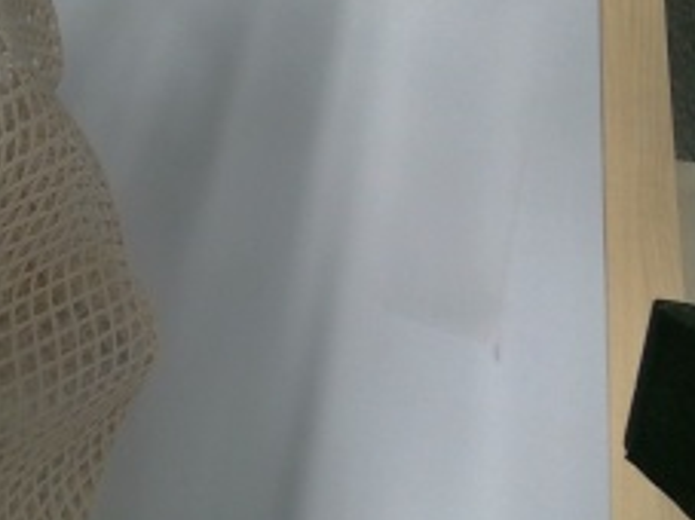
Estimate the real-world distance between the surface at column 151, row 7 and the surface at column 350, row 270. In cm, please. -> 15.0 cm
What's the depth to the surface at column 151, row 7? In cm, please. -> 28.4 cm
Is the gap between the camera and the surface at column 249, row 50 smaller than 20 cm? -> no
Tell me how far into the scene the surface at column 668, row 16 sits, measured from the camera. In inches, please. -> 50.4 in
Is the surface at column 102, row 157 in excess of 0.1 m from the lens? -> yes
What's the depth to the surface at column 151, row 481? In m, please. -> 0.194 m
